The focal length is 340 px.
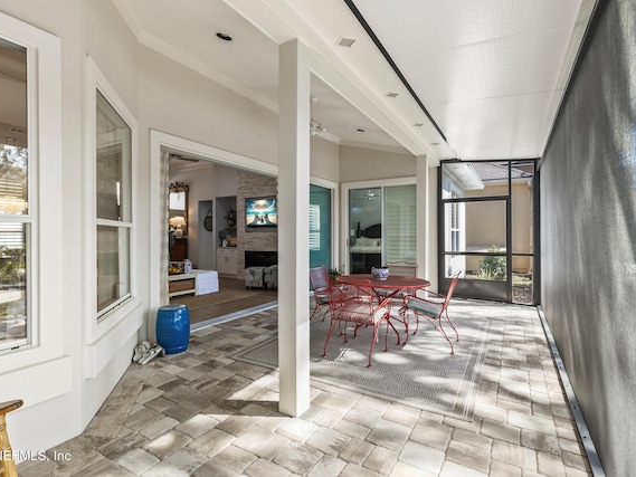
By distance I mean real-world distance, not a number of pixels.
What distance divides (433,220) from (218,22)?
544cm

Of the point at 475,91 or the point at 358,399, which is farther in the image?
the point at 475,91

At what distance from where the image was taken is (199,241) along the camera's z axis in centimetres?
1093

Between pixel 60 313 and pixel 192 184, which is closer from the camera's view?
pixel 60 313

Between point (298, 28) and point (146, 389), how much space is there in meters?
3.05

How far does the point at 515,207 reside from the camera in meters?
6.58

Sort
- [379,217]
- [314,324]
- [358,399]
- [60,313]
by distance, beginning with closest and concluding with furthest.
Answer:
[60,313] → [358,399] → [314,324] → [379,217]

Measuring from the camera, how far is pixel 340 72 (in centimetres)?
300

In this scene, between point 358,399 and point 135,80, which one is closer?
point 358,399

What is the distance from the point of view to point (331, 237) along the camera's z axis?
7472mm

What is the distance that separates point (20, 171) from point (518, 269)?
7274mm

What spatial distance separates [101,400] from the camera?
98.4 inches

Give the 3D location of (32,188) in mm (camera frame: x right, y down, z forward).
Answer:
(-1667, -294, 1926)

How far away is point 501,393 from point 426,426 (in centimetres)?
91

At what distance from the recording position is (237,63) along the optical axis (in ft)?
12.7

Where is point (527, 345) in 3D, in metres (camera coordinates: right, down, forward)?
(2.43, 1.25, 4.05)

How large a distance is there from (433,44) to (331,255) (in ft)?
17.0

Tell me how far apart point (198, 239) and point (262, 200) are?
316cm

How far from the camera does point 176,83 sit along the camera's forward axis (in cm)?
384

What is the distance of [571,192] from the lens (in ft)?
9.19

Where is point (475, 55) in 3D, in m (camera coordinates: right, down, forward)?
(1.26, -1.47, 2.77)

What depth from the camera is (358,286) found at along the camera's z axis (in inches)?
160

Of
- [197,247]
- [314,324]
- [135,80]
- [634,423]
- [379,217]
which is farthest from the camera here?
[197,247]
